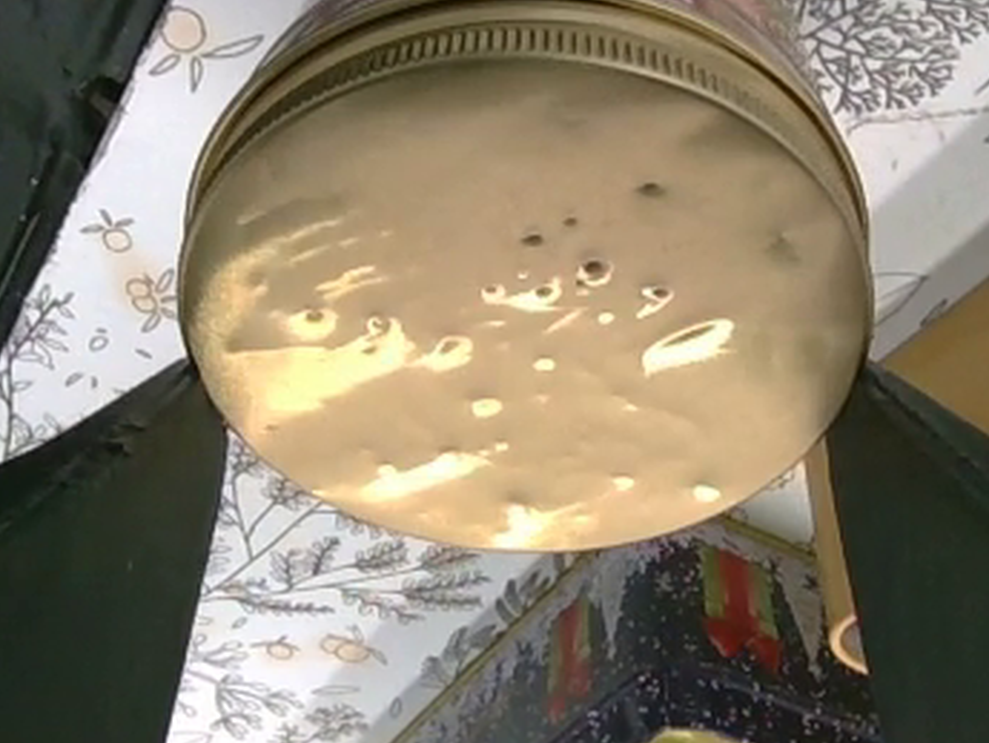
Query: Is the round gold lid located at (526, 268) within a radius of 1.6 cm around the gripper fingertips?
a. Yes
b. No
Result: b
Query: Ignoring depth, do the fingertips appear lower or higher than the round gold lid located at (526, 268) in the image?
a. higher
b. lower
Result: b
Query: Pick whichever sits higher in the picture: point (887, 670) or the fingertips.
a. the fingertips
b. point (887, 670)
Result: a
